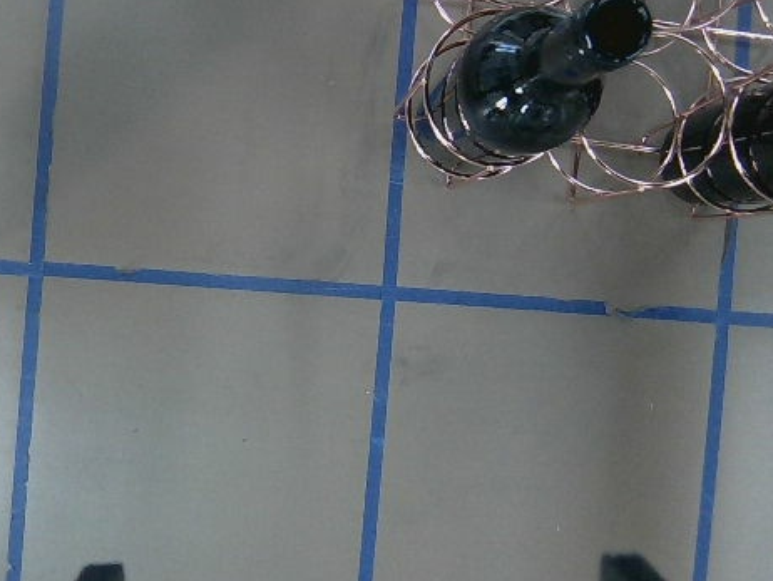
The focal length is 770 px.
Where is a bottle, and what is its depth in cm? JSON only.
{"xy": [521, 89], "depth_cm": 35.7}
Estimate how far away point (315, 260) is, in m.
0.53
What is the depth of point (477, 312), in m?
0.54
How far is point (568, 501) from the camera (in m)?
0.54
